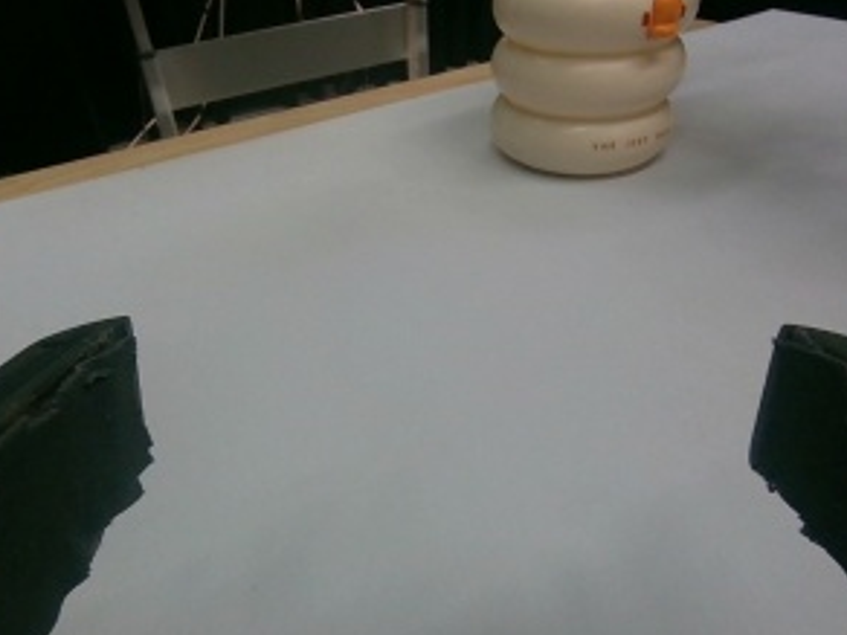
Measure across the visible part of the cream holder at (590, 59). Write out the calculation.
Actual size ≈ 9.4 cm
Opposite edges: (494, 73), (680, 73)
Size in pixels = 680 − 494 = 186 px
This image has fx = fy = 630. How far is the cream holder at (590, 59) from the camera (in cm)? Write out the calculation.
Distance = focal length × actual size ÷ size in pixels = 630 × 9.4 ÷ 186 = 31.8 cm
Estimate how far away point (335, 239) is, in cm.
31.0
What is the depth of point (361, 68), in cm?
180.9
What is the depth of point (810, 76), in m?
0.45
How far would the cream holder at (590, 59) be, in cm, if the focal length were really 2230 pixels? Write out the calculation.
Distance = focal length × actual size ÷ size in pixels = 2230 × 9.4 ÷ 186 = 112.7 cm
